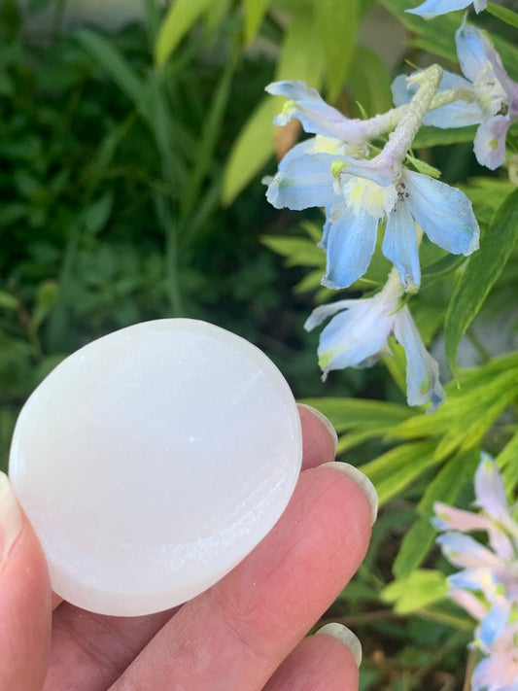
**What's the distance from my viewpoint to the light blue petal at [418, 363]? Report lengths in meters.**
approx. 0.196 m

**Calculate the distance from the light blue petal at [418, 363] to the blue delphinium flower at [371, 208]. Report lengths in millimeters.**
approx. 35 mm

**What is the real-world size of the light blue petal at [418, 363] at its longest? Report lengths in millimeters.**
approx. 19 mm

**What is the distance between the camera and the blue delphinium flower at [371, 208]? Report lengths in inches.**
approx. 6.9 in

